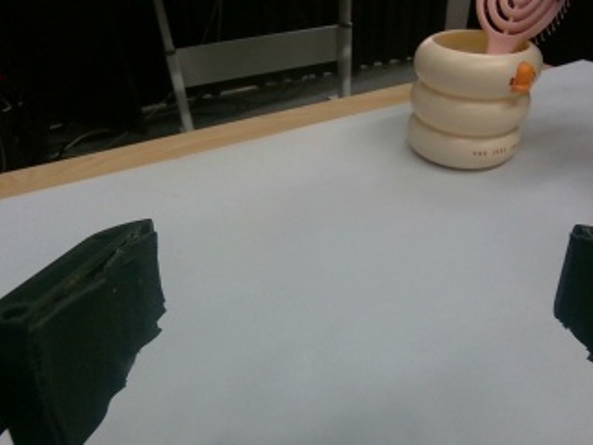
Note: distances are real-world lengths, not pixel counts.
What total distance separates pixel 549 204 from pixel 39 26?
6.095 feet

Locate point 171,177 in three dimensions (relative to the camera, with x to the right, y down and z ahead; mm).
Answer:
(-113, -41, 372)

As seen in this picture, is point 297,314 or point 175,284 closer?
point 297,314

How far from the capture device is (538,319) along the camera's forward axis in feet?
0.733

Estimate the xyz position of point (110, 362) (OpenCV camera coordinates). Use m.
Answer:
(-0.032, 0.024, 0.071)

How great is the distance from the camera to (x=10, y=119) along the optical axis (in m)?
1.406

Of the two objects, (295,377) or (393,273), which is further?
(393,273)

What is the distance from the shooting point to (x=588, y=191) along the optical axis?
1.039 feet

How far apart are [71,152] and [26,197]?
161.2 cm

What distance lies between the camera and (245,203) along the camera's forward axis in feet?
1.094

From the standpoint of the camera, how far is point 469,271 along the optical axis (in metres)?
0.256

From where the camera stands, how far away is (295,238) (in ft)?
0.965

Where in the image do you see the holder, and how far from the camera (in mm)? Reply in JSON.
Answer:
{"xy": [469, 102], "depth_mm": 314}

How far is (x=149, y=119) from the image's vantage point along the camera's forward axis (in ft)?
6.279

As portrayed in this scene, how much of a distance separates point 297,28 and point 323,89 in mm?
353

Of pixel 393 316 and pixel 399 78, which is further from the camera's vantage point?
pixel 399 78

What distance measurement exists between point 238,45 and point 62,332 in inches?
69.26

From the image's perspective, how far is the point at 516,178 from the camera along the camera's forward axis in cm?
33.8
